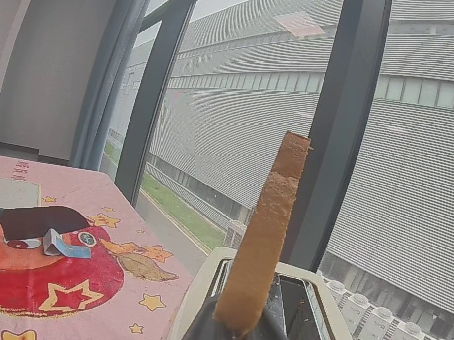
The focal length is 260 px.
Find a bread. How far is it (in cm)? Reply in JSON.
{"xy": [243, 300], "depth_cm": 6.9}
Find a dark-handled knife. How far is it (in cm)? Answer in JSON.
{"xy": [19, 222], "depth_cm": 36.2}
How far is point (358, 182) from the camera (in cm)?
64.8
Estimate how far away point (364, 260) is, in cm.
59.8
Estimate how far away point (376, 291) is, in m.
0.554
